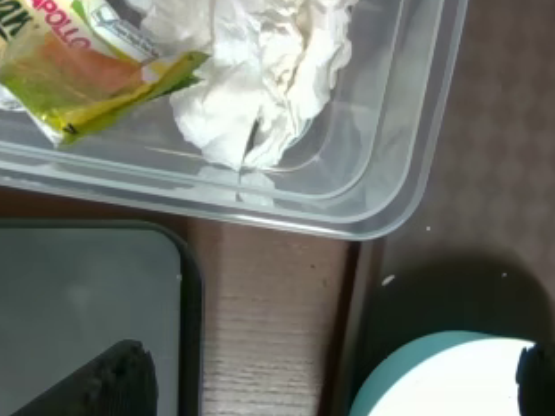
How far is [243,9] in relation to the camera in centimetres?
19.6

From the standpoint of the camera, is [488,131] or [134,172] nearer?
[134,172]

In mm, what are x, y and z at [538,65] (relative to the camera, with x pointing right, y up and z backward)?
(125, 68, -264)

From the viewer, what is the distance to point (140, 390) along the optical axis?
100 millimetres

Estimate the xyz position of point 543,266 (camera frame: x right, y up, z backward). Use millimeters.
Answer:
(130, -29, -274)

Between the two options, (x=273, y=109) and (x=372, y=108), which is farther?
(x=372, y=108)

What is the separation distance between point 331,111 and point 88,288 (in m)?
0.13

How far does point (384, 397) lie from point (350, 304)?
4.3 cm

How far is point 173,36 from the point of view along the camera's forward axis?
20.3 cm

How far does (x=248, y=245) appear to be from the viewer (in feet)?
0.85

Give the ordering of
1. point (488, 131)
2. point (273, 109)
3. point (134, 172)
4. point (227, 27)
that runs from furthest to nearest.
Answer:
point (488, 131), point (134, 172), point (273, 109), point (227, 27)

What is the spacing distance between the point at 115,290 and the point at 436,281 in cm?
14.3

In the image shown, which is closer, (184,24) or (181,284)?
(184,24)

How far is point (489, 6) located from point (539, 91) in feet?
0.16

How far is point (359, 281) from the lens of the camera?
0.869 feet

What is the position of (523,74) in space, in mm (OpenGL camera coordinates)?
(118, 64, -263)

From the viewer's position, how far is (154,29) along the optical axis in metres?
0.21

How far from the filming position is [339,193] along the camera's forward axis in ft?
0.84

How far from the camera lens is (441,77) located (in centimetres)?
15.7

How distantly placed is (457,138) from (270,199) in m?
0.09

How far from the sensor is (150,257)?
253 millimetres

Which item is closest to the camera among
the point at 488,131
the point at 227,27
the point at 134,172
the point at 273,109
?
the point at 227,27

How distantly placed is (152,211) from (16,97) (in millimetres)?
82
